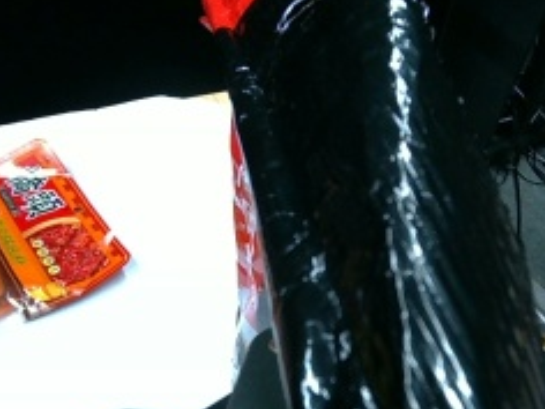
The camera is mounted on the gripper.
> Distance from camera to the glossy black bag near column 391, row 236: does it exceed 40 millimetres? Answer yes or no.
Yes
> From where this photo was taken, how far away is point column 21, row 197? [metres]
0.483 metres
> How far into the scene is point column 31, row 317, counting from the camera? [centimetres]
40.1 centimetres
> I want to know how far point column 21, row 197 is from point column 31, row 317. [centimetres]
13.0 centimetres
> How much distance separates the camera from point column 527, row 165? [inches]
69.8 inches
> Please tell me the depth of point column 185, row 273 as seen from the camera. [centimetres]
44.6 centimetres
